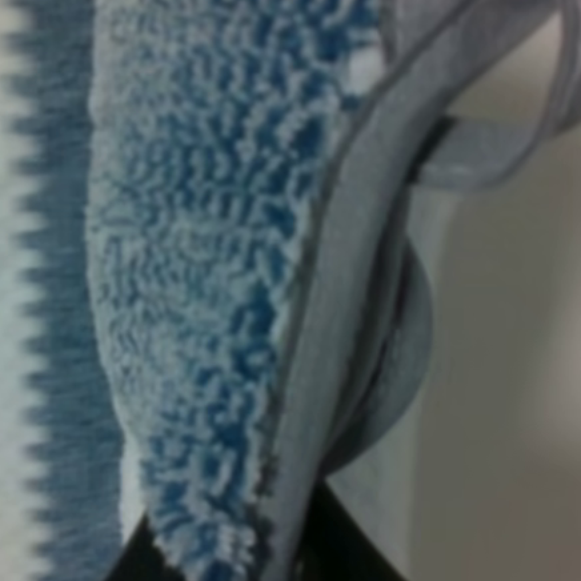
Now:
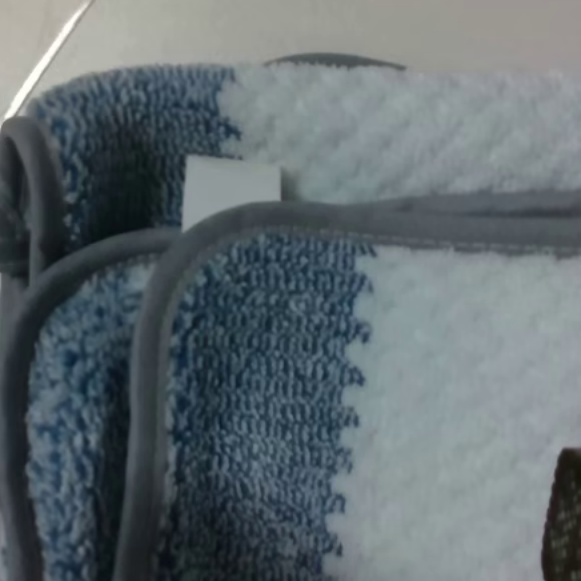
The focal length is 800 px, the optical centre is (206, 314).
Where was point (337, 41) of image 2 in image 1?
out of view
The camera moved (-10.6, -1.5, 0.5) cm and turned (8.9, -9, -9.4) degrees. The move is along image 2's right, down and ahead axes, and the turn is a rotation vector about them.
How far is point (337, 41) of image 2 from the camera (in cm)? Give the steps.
In image 1: out of view, so can't triangulate
Depth: about 21.4 cm
